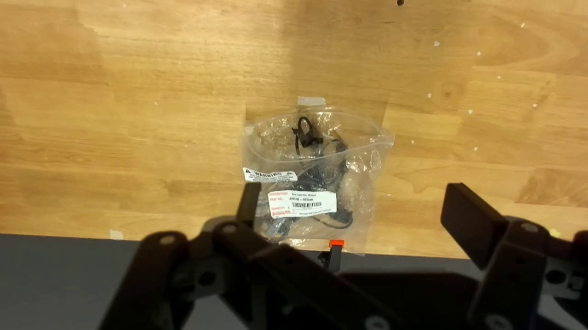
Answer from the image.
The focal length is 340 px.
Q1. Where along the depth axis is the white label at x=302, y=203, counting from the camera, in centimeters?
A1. 57.1 centimeters

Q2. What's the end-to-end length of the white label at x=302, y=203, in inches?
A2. 4.5 inches

